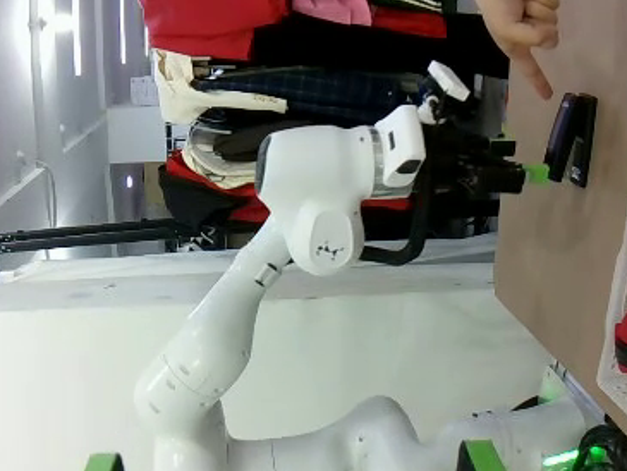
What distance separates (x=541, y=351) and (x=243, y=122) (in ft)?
4.443

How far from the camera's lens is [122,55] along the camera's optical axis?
548.1 centimetres

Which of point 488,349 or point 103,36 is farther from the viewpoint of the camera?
point 103,36

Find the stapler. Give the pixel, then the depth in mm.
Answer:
(572, 140), 727 mm

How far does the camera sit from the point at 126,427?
1.974 meters

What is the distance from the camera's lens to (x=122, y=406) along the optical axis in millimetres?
1947

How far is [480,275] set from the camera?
2212mm

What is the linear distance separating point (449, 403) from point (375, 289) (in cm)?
54.0

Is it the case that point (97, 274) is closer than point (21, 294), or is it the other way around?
point (21, 294)

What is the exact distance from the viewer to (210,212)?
2012 mm

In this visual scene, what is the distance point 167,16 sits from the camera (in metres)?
1.723

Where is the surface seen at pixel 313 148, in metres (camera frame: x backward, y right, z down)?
(-0.679, 0.000, -0.095)

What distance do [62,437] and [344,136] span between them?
1.744 m

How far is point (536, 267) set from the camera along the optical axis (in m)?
0.893

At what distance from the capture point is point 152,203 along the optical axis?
222.54 inches

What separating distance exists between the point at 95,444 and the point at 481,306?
1422 millimetres

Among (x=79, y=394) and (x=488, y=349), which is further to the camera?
(x=488, y=349)

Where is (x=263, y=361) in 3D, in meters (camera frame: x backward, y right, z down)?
(-2.040, -0.164, 0.419)
